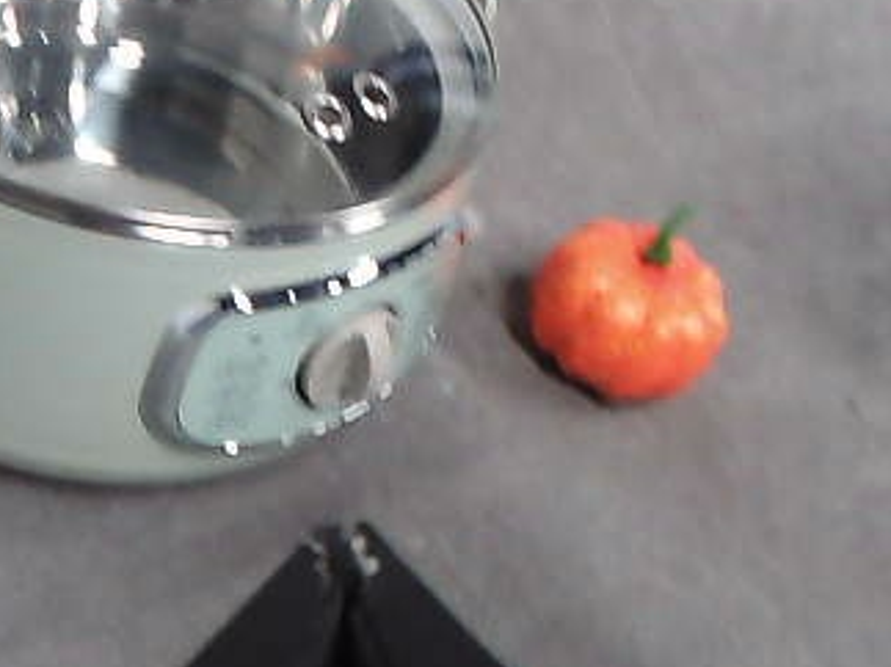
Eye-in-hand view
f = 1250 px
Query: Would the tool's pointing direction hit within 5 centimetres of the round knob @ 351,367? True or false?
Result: False.
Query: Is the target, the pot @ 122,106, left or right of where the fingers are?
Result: The answer is left.
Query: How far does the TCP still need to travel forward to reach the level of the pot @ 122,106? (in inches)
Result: Estimated 16.3 inches.
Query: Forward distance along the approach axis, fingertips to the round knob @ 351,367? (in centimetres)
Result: I'd say 24.4 centimetres.
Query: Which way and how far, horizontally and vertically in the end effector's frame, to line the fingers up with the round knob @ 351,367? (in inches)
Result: Move the gripper 0.1 inches to the right and 3.2 inches down.
